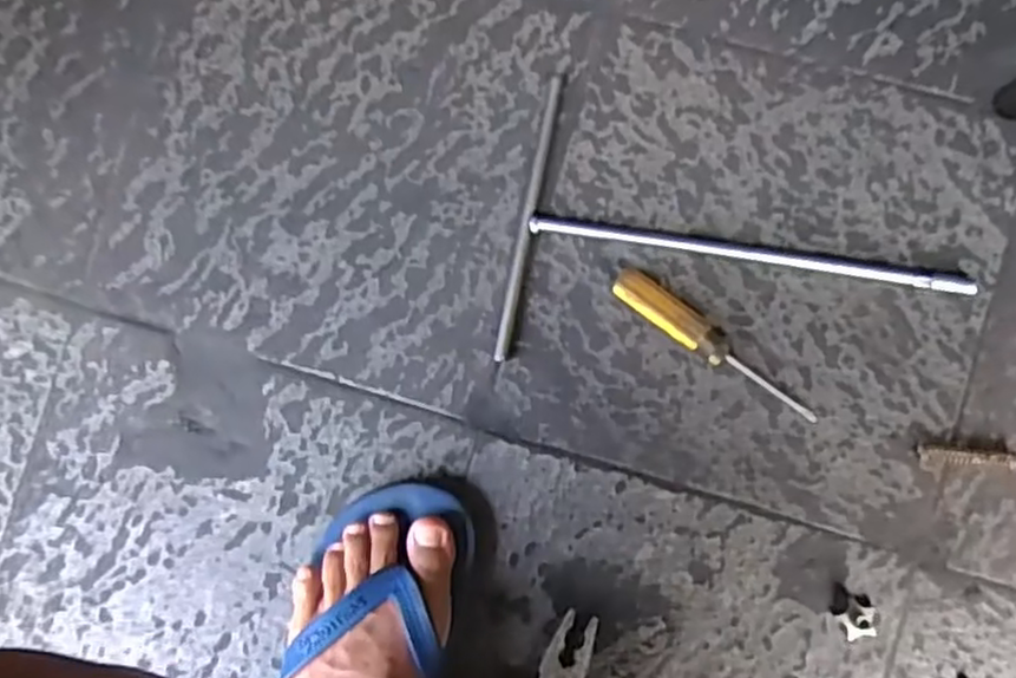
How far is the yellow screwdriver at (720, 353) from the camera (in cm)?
54.4
